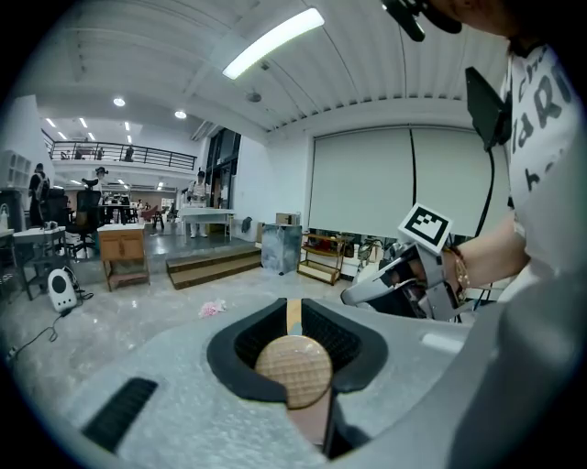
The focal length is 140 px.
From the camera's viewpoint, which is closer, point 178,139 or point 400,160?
point 400,160

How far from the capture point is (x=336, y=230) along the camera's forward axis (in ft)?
8.008

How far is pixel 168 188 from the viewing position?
5.645 m

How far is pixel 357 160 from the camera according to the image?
2.134 m

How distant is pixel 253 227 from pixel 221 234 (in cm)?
122.2

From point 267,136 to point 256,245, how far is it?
8.734ft

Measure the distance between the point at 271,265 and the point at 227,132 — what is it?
6.207m

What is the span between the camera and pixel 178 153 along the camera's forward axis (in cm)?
552.7

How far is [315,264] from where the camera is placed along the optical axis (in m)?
2.431

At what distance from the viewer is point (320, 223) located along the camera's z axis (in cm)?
260.3

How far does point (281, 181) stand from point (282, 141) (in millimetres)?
955

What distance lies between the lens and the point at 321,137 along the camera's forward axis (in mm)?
2477

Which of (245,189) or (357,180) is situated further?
(245,189)

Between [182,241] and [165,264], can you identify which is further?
[182,241]

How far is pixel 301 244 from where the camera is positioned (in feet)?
8.262

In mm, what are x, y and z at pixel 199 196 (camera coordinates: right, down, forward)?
(-2414, -851, 3127)

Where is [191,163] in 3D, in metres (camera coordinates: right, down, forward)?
(-5.628, -3.651, 6.208)
